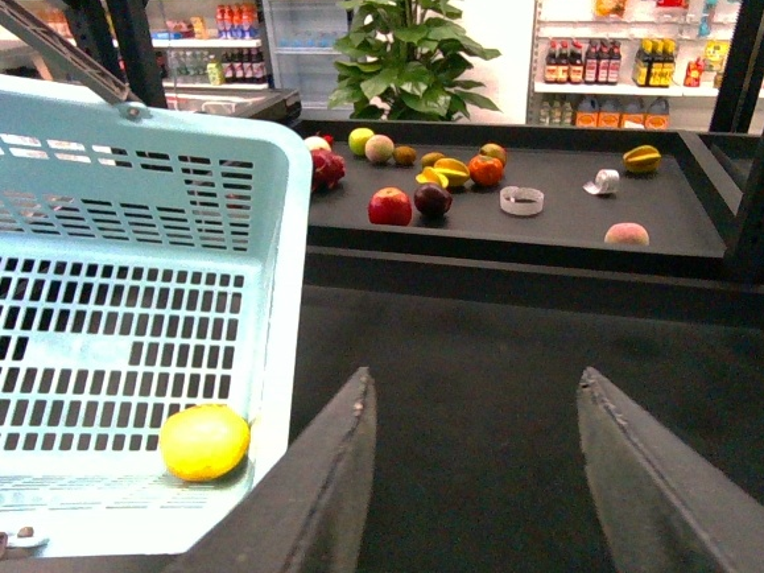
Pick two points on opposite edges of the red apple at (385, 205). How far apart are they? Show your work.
Actual size ~ 9.1 cm
Edges: (369, 204), (412, 207)
Size in pixels = sqrt((412 - 369)**2 + (207 - 204)**2) = 43 px
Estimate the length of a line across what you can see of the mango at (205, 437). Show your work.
Actual size ~ 5.7 cm
Edges: (205, 403), (205, 481)
Size in pixels = 481 - 403 = 78 px
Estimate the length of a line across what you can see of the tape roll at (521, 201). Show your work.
Actual size ~ 9.9 cm
Edges: (499, 202), (544, 202)
Size in pixels = 544 - 499 = 45 px
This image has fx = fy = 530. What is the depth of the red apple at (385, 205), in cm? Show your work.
Depth = focal length * actual size / size in pixels = 530 * 9.1 / 43 = 112.2 cm
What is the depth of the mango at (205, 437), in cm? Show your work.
Depth = focal length * actual size / size in pixels = 530 * 5.7 / 78 = 38.7 cm
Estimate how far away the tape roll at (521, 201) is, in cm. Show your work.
Depth = focal length * actual size / size in pixels = 530 * 9.9 / 45 = 116.6 cm
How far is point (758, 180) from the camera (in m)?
0.744
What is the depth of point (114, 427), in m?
0.457
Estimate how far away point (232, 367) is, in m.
0.497
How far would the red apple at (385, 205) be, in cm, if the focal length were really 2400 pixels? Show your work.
Depth = focal length * actual size / size in pixels = 2400 * 9.1 / 43 = 507.9 cm
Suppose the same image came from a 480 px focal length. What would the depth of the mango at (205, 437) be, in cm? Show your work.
Depth = focal length * actual size / size in pixels = 480 * 5.7 / 78 = 35.1 cm
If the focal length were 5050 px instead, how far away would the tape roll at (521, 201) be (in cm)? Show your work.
Depth = focal length * actual size / size in pixels = 5050 * 9.9 / 45 = 1111.0 cm
